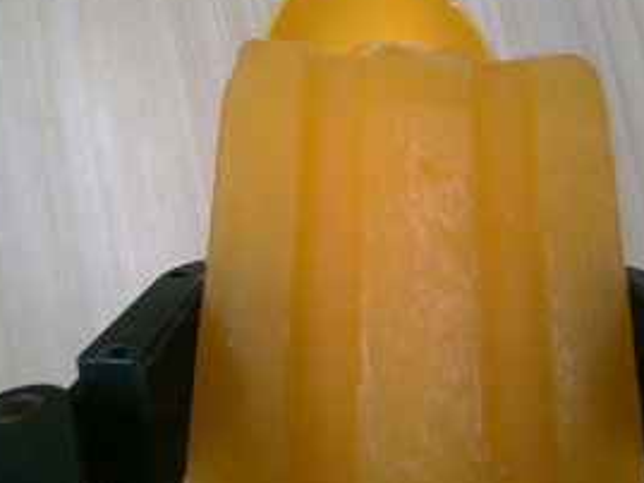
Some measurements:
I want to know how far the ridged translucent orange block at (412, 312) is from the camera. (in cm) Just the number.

7.5

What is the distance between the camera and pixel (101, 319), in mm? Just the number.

201

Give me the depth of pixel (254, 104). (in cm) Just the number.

8.4

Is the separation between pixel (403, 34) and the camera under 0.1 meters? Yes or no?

no

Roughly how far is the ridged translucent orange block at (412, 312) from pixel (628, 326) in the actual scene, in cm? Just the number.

3.3

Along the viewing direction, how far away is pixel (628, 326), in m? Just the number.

0.075

